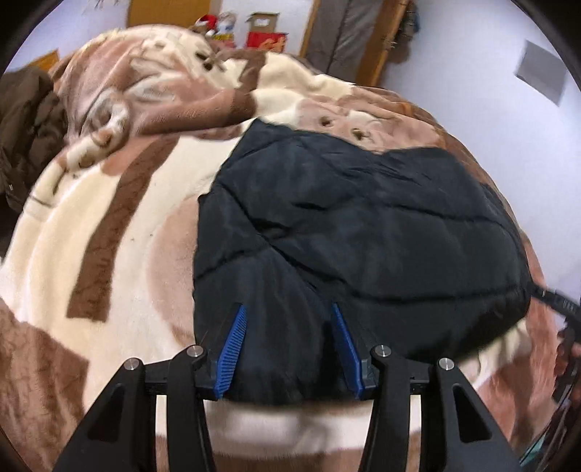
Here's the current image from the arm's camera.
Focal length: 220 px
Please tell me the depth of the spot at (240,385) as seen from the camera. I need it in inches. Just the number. 4.6
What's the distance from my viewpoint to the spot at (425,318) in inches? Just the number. 5.1
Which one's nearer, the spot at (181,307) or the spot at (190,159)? spot at (181,307)
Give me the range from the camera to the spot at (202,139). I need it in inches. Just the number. 13.8
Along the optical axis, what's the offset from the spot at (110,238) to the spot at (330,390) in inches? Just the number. -3.7
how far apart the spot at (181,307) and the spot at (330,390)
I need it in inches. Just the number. 6.2
